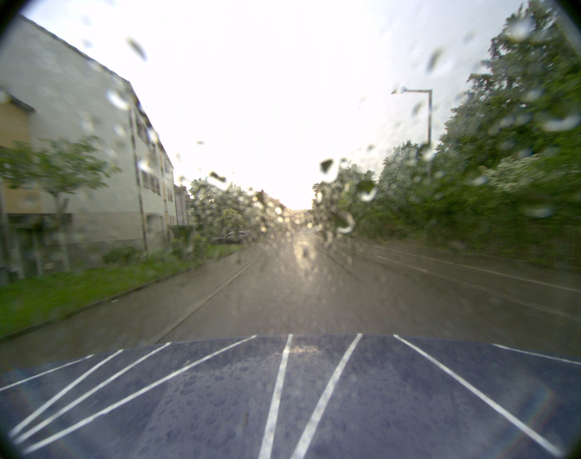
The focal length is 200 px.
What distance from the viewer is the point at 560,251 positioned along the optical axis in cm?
538

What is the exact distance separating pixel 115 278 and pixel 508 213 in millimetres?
12564

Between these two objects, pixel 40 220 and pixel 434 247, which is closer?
pixel 40 220

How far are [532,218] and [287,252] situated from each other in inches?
468

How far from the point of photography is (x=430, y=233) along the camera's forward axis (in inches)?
412

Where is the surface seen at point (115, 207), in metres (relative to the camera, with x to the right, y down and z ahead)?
(-8.16, -1.11, 9.48)

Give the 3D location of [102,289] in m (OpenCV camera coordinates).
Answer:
(-4.77, 1.44, 5.14)

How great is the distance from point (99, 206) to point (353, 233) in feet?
74.5

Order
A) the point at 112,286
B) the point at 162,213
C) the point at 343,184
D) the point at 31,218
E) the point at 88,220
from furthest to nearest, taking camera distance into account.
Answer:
the point at 343,184 > the point at 162,213 > the point at 88,220 > the point at 31,218 > the point at 112,286

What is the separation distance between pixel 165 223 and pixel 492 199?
66.7 ft

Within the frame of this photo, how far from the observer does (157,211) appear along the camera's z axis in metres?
14.6

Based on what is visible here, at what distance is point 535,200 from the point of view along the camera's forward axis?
19.1 ft

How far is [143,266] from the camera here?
8116mm

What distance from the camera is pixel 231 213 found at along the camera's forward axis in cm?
3049

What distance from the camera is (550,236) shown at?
5.61m

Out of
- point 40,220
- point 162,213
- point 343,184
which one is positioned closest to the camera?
point 40,220

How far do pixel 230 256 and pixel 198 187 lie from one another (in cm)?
3317

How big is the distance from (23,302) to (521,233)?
504 inches

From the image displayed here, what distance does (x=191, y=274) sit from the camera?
7.97 m

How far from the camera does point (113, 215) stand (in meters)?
9.46

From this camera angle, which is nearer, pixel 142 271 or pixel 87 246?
pixel 142 271

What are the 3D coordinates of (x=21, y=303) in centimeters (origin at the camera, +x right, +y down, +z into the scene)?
(-551, 146, 416)

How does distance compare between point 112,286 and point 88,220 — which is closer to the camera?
point 112,286
